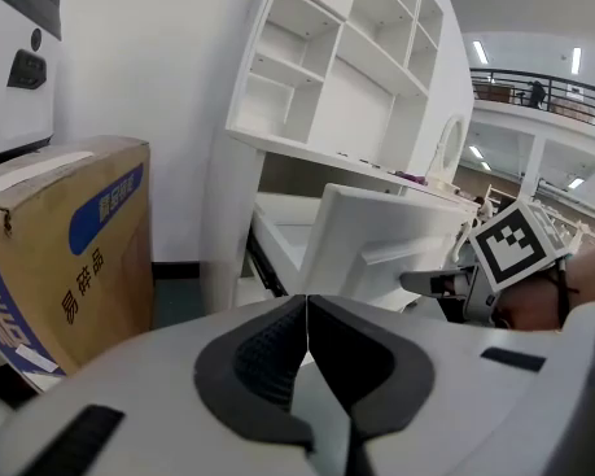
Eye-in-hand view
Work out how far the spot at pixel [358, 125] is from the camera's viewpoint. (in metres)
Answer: 0.955 m
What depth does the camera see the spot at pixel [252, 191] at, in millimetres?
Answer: 276 mm
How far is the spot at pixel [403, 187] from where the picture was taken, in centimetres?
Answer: 44.6 cm
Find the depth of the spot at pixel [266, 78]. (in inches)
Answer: 24.7 in
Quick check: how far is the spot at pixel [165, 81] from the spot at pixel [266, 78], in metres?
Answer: 0.392 m
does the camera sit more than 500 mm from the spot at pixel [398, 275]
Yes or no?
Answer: no
